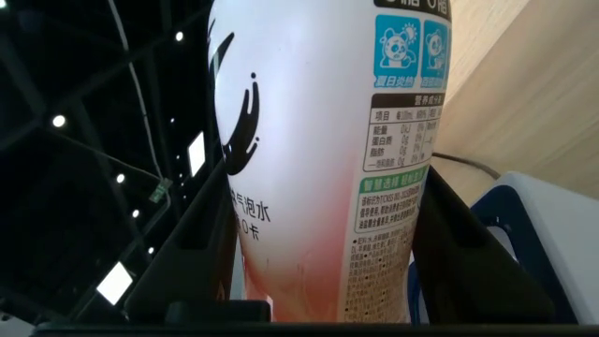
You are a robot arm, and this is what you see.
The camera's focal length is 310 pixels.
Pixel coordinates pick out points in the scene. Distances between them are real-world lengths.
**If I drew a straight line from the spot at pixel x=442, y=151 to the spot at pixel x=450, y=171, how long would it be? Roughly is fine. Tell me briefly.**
About 0.06 meters, straight-line.

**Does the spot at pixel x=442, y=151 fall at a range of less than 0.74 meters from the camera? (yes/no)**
Yes.

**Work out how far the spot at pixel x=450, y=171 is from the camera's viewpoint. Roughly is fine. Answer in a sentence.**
It's 0.41 meters away.

